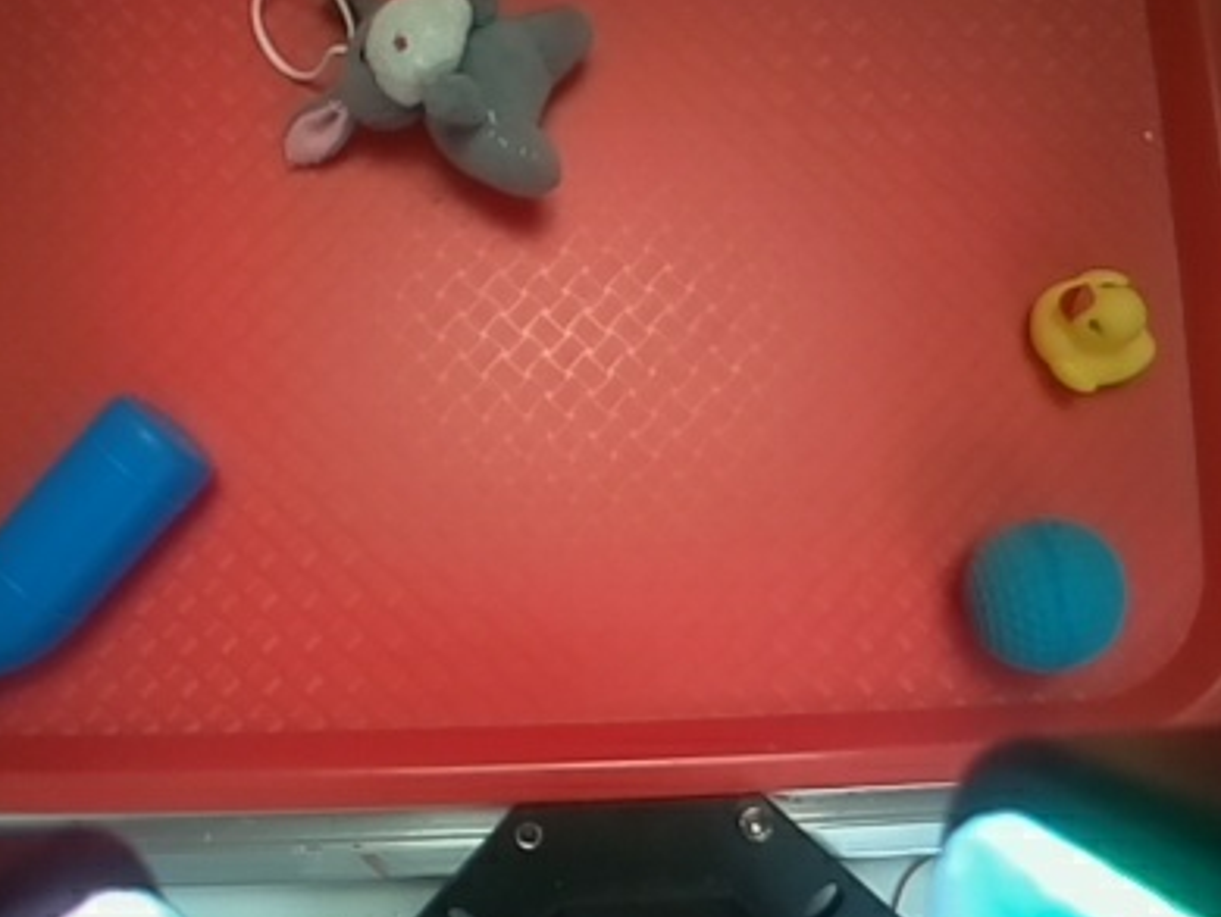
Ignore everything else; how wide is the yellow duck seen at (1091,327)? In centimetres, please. roughly 3.2 cm
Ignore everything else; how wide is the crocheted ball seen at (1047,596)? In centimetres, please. roughly 4.0 cm
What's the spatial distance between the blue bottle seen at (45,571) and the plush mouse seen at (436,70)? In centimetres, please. 15.7 cm
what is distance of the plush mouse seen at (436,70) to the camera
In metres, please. Close to 0.249 m.
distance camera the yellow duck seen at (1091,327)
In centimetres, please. Estimated at 27.7 cm.
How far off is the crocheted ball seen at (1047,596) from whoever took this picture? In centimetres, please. That's 25.7 cm.
